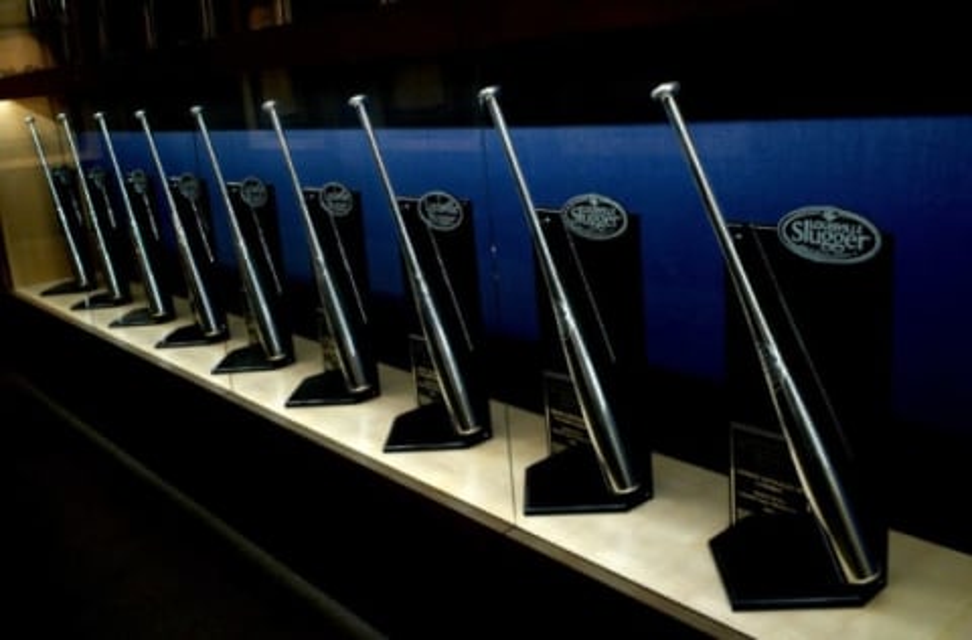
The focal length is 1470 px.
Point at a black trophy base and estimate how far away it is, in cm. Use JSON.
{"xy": [782, 566], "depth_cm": 240.9}
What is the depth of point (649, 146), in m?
2.974
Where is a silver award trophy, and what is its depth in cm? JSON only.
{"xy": [811, 452], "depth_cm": 231.6}
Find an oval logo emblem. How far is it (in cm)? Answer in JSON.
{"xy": [829, 235], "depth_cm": 232.0}
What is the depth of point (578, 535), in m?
2.652
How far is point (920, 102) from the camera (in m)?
2.449
